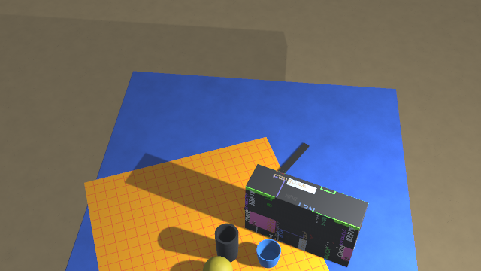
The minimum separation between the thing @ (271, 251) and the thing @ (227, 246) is 4 cm.
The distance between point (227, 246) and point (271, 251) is 11 cm.
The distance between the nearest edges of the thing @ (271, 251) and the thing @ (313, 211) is 2 cm.
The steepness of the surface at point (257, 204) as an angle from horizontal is 90 degrees.
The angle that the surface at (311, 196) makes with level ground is 0 degrees.
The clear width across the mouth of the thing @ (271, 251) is 4 cm.
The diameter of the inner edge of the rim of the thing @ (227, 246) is 4 cm.
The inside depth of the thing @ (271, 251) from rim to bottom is 3 cm.
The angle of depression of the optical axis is 49 degrees.
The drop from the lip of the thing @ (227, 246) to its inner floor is 7 cm.
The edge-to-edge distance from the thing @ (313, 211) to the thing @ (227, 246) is 4 cm.
